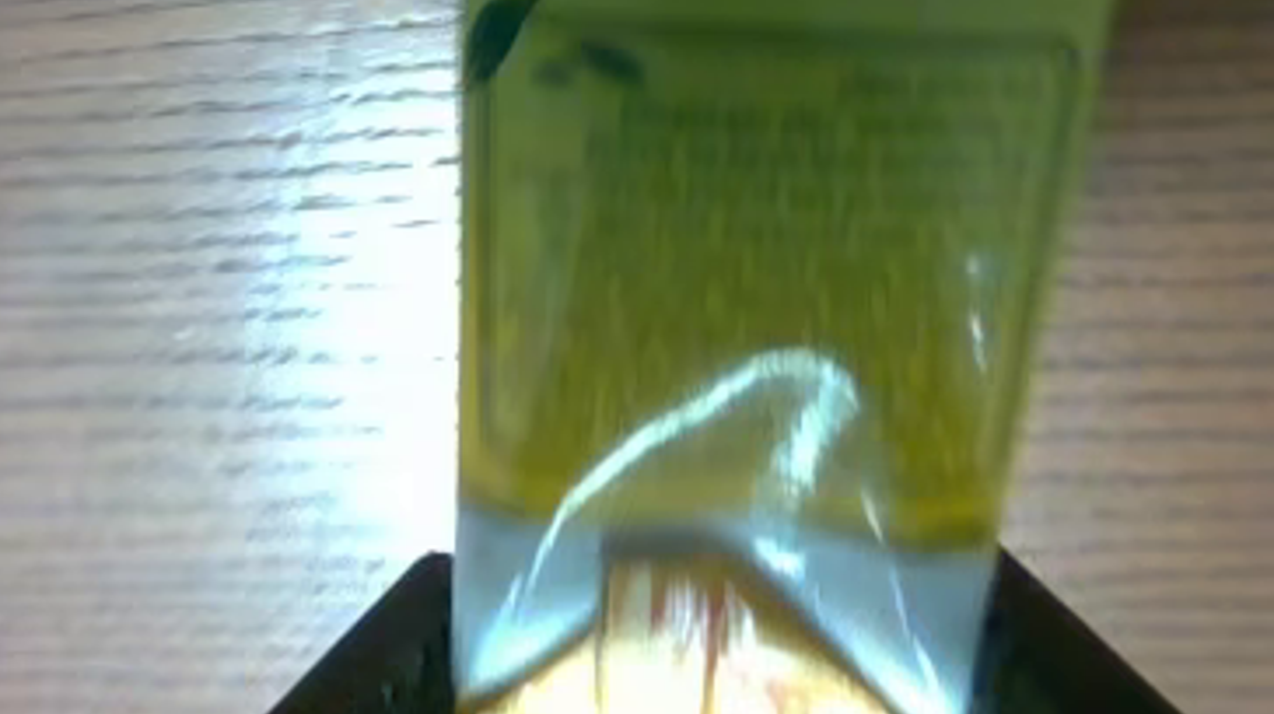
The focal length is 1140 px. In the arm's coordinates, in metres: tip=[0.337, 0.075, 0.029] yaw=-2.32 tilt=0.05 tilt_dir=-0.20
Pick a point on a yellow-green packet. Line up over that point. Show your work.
Yellow-green packet: at (764, 127)
Where the gripper would land: (680, 643)
Error right in the image ≈ 0.005 m
Error up in the image ≈ 0.050 m
Image right, in the arm's axes = (cos(yaw), sin(yaw)) = (cos(-2.32), sin(-2.32)) = (-0.681, -0.732)
Image up, in the arm's axes = (-sin(yaw), cos(yaw)) = (0.732, -0.681)
Move = error right * image right + error up * image up = 0.005 * (-0.681, -0.732) + 0.050 * (0.732, -0.681) = (0.033, -0.038) m
Goal = tip + move = (0.337, 0.075) + (0.033, -0.038) = (0.370, 0.037) m
Length of the move = sqrt(0.033^2 + (-0.038)^2) = 0.050 m
Lined up before the move (within 0.02 m)? 0.050 >= 0.02, so no
